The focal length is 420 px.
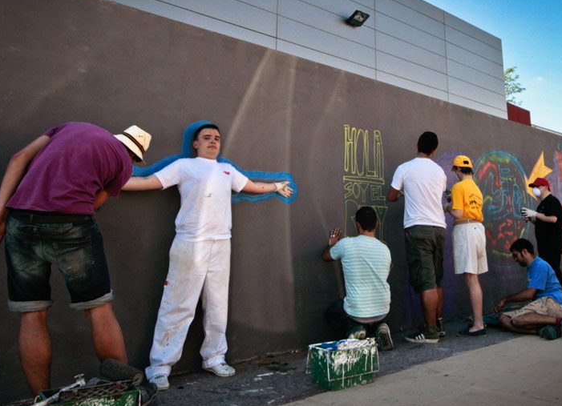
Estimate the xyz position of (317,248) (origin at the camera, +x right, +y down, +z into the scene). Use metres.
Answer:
(0.34, 0.43, 3.94)

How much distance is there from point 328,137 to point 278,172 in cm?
75

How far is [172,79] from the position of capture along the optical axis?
3.23m

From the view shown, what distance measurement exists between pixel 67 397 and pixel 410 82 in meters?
11.9

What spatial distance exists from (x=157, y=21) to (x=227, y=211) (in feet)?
5.09

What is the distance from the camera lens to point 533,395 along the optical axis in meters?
2.36

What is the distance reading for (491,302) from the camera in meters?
5.58

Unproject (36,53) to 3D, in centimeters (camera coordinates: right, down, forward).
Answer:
(-157, -96, 271)

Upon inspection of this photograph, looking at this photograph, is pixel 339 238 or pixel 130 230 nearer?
pixel 130 230

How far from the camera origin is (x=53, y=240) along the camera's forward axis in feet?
7.01

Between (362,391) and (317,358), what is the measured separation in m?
0.33

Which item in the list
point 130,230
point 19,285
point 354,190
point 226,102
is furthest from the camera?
point 354,190

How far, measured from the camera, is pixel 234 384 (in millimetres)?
2810

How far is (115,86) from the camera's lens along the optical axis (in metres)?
2.97

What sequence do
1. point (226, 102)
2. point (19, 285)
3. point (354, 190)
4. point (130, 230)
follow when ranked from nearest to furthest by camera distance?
point (19, 285) → point (130, 230) → point (226, 102) → point (354, 190)

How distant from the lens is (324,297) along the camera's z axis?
395 cm

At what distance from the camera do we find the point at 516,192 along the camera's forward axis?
621 cm

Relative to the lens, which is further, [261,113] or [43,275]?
[261,113]

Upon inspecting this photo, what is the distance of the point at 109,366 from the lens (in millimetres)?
2146

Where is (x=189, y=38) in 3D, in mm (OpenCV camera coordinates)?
(-730, -1323, 3347)

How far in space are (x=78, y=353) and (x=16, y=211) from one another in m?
1.06

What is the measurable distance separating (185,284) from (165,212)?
1.89ft
